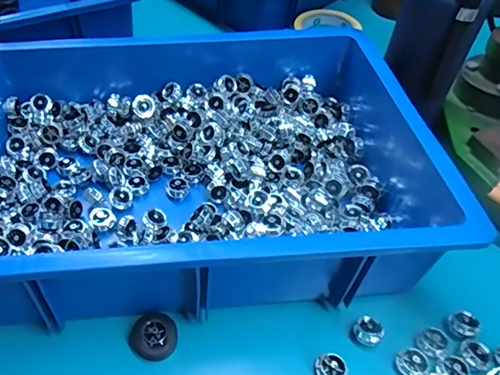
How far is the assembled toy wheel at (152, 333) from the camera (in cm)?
39.4
